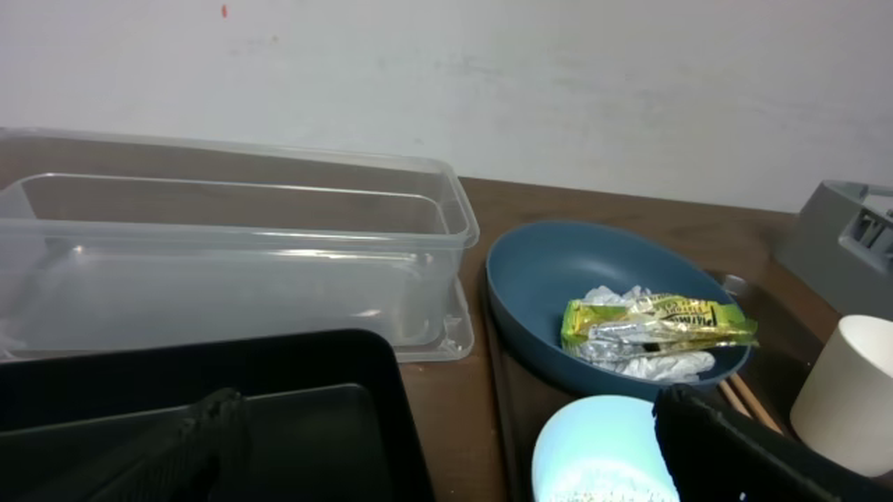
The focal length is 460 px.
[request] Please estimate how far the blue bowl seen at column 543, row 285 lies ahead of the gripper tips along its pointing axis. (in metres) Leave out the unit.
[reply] 0.285
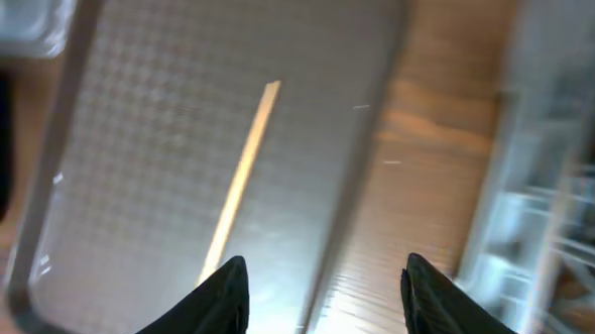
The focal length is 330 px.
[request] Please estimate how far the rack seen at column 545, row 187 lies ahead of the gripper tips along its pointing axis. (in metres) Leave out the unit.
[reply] 0.139
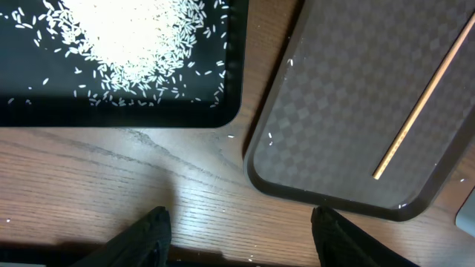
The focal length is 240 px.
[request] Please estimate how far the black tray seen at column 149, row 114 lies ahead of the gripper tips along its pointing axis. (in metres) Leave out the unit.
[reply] 0.147
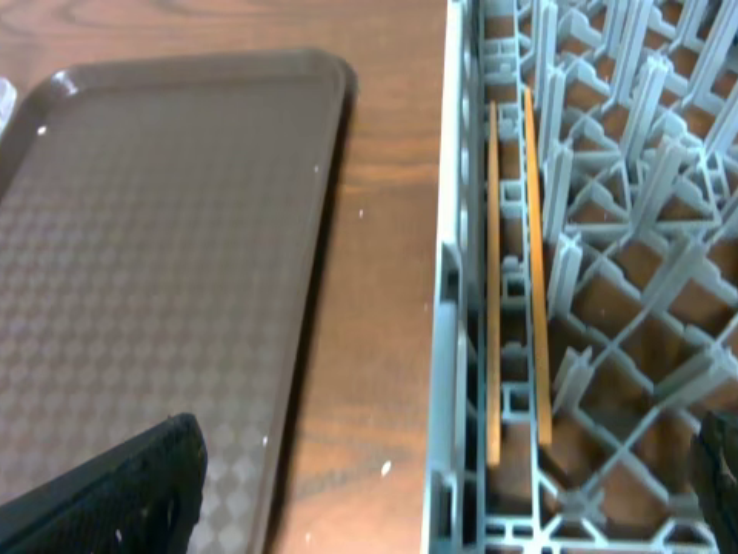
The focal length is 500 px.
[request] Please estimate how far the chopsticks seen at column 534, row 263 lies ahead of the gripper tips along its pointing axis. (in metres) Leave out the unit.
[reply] 0.200
